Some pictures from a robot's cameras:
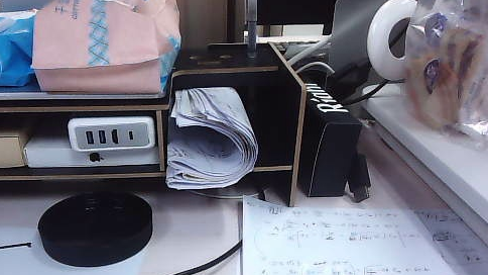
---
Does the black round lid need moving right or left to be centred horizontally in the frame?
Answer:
right
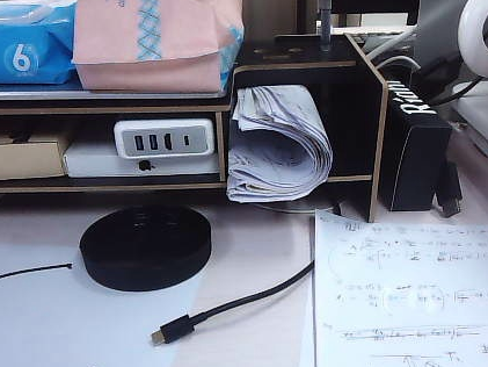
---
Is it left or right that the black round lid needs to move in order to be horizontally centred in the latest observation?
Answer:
right
